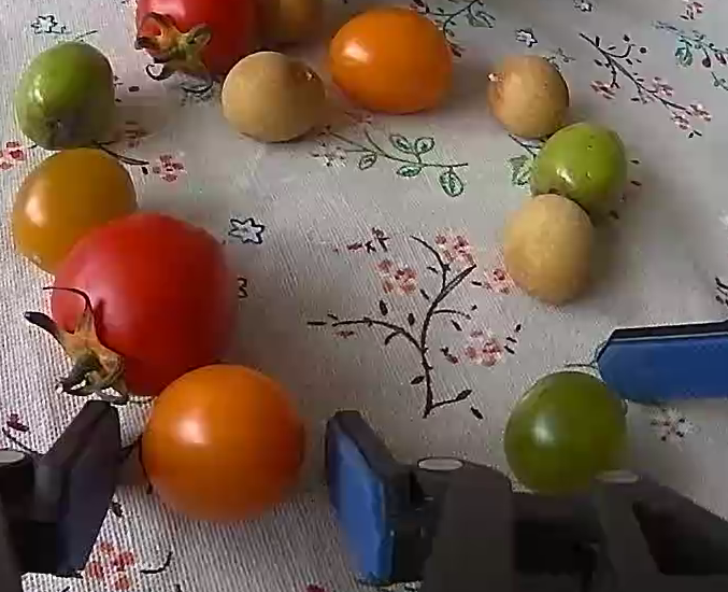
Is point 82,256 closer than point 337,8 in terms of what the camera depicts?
Yes

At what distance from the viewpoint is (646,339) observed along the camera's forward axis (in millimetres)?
182

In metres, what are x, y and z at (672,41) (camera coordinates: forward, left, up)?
(0.308, -0.133, 0.102)

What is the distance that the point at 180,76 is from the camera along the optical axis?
236mm

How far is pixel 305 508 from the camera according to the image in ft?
0.531

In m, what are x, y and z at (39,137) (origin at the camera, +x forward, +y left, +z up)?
(0.199, 0.086, 0.042)

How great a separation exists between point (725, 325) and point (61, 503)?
0.145 m

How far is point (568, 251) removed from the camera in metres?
0.197

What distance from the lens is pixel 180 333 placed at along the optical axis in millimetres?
153

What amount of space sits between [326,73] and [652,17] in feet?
0.543

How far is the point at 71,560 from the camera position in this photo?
10.5 cm

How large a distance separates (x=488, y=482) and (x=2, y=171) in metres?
0.159

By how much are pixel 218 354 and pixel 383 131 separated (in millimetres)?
102

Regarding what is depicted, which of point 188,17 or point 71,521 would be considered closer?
point 71,521

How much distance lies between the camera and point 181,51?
22.1 cm

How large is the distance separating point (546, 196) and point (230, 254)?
0.082 meters

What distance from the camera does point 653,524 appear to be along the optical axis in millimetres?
94

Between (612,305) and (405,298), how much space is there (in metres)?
0.059

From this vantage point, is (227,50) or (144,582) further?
(227,50)

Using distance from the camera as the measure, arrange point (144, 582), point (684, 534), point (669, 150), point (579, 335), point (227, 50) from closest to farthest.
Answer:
point (684, 534) → point (144, 582) → point (579, 335) → point (227, 50) → point (669, 150)

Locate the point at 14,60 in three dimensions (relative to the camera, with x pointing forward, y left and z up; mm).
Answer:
(228, 109, 74)

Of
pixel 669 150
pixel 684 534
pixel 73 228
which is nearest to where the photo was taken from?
pixel 684 534

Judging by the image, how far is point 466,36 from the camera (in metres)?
0.274
